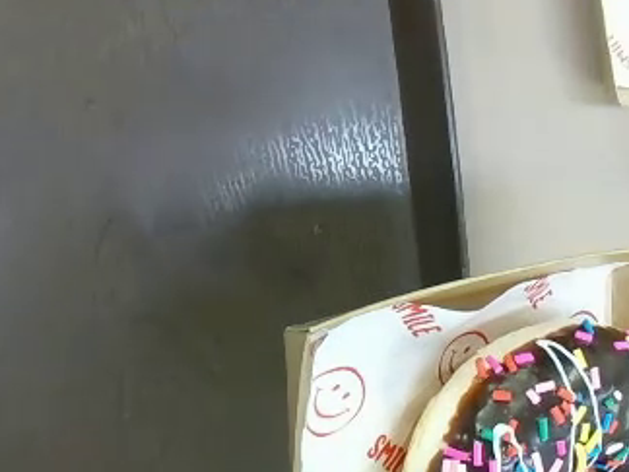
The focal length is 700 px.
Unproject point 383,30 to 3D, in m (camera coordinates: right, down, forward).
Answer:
(0.032, -0.096, 0.317)

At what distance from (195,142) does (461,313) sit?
19.6 cm

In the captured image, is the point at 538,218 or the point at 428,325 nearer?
the point at 428,325

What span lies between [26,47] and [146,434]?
20.2 cm

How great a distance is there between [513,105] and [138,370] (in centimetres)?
22.5

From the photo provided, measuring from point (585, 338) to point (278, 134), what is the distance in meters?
0.194

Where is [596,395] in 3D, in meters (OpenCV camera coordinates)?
(0.069, 0.038, 0.159)

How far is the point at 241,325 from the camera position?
1.099 ft

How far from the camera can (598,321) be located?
0.601 feet

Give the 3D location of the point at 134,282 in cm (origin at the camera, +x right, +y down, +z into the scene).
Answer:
(-8.6, 2.1, 33.0)

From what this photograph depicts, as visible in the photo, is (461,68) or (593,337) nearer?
(593,337)

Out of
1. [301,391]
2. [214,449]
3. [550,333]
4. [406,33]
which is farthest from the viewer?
[214,449]

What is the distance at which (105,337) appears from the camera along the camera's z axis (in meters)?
0.334

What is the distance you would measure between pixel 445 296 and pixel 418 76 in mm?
182

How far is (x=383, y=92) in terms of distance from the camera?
321 millimetres

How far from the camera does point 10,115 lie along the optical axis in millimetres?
316

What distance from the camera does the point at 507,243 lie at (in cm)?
33.9

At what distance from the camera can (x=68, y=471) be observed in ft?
1.130

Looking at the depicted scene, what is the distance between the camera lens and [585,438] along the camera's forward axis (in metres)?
0.157

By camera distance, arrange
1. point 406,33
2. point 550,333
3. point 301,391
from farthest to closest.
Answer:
point 406,33 → point 550,333 → point 301,391

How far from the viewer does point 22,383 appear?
336 mm

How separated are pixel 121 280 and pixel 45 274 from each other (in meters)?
0.039
